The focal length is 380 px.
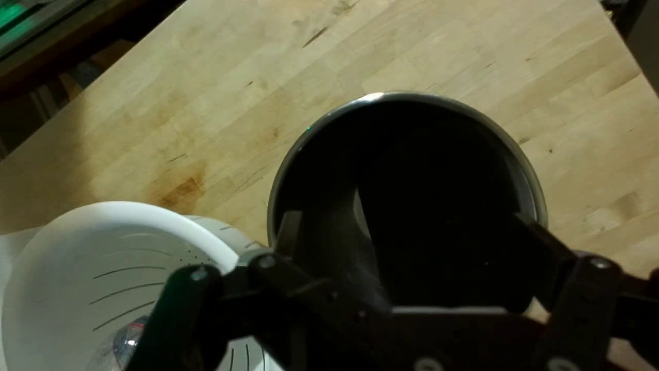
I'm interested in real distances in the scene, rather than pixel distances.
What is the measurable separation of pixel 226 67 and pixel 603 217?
0.423 m

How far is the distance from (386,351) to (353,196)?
0.326m

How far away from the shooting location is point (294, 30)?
40.6 cm

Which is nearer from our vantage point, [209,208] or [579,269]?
[579,269]

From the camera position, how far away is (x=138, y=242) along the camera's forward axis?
41.0cm

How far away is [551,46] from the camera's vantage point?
36.3 cm

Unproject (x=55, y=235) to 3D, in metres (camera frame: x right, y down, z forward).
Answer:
(-0.227, 0.040, 0.310)

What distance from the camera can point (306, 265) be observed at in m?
0.345

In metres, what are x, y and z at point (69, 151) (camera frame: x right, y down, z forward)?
(-0.333, -0.046, 0.479)

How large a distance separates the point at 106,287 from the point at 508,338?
17.11 inches

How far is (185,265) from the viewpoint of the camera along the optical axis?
1.497 ft

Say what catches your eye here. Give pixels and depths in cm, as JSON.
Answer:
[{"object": "silver bowl", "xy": [329, 226], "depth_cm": 38.3}]

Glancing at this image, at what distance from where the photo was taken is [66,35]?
1.749 ft

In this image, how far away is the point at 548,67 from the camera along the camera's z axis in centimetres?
36.6

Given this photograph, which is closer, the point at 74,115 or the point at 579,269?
the point at 579,269

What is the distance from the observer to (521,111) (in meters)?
0.375

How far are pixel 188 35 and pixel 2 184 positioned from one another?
334 mm
